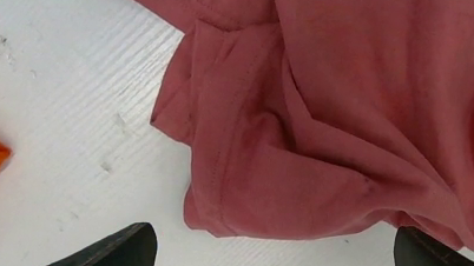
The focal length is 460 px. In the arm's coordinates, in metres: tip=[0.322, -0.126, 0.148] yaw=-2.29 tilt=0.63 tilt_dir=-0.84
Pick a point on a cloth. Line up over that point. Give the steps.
Cloth: pixel (388, 58)
Spot straight below the gripper: (266, 175)
Gap right in the picture ~ 0.060 m
Gap up in the picture ~ 0.057 m
Picture right, in the arm's axes = (cos(yaw), sin(yaw)) = (cos(-2.29), sin(-2.29)) = (-0.659, -0.752)
Picture up, in the arm's axes = (-sin(yaw), cos(yaw)) = (0.752, -0.659)
Move = gap right * picture right + gap up * picture up = 0.060 * (-0.659, -0.752) + 0.057 * (0.752, -0.659) = (0.003, -0.083) m
Goal = tip + move = (0.322, -0.126) + (0.003, -0.083) = (0.325, -0.209) m
Length of the move = sqrt(0.003**2 + (-0.083)**2) = 0.083 m
Lined up before moving (within 0.02 m)? 0.083 >= 0.02, so no
